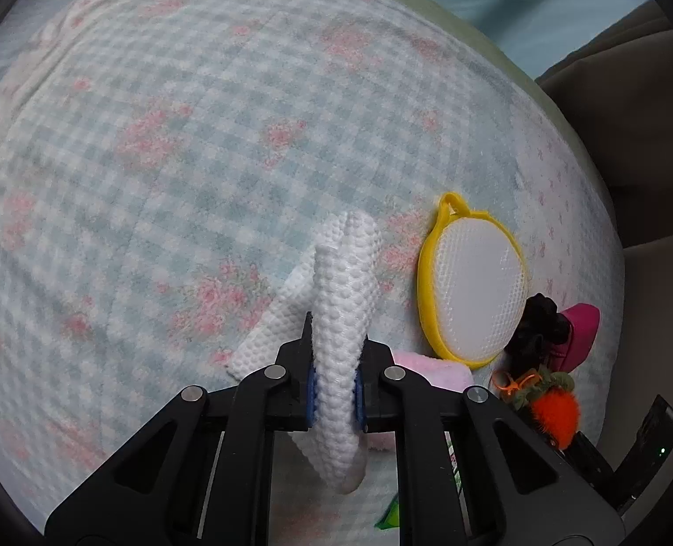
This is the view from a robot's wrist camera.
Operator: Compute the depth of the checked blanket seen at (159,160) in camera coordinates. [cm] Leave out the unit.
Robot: 11.2
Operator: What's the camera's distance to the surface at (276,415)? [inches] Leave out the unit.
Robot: 2.7
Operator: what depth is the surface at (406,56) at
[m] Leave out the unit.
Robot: 0.169
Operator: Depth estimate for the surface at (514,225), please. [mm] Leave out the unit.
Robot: 196
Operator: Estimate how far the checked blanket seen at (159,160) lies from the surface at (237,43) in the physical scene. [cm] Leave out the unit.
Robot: 10.2
